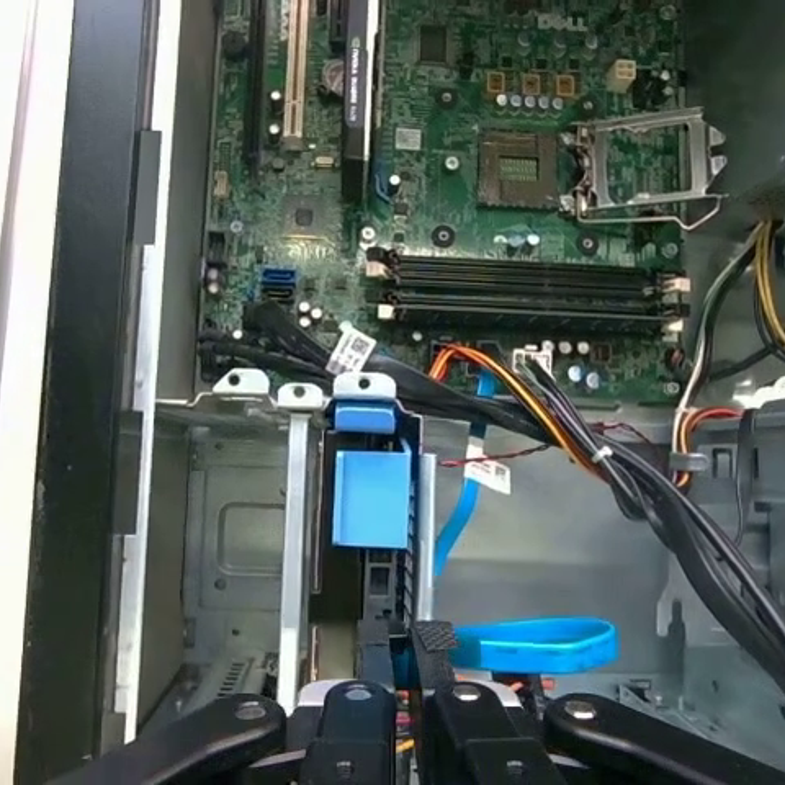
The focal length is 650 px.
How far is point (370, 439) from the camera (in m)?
0.185
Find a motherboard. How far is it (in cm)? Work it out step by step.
Location: (408, 151)
Endpoints: (211, 174), (665, 204)
Apparent span = √((665 − 211)² + (204 − 174)²) = 455 px
True span ≈ 22.8 cm
Depth = focal length × true span / apparent span = 650 × 22.8 / 455 = 32.6 cm
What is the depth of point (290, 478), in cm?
18.2
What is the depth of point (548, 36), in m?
0.346
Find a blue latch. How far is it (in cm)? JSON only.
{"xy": [571, 645], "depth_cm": 16.8}
